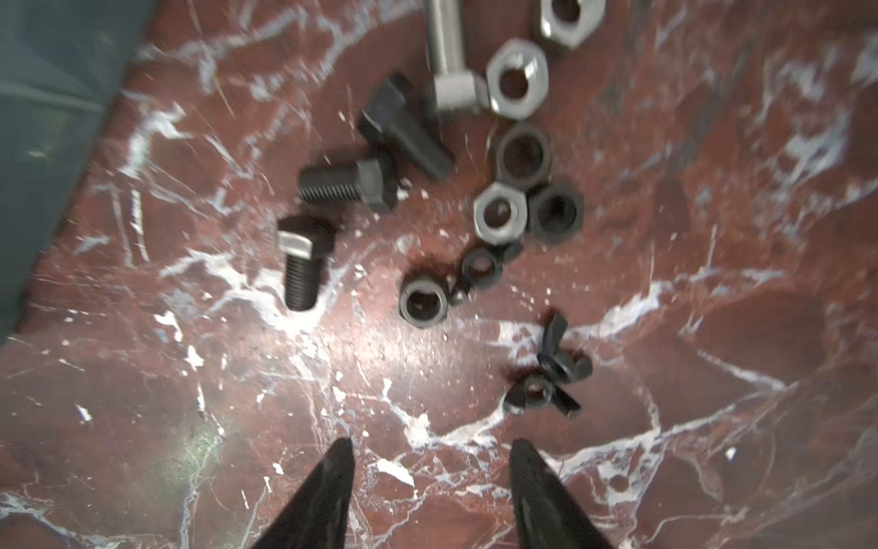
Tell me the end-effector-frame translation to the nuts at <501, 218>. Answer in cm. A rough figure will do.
4 cm to the right, 4 cm up and 8 cm forward, relative to the hand.
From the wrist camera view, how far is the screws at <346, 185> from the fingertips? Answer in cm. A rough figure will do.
10 cm from the fingertips.
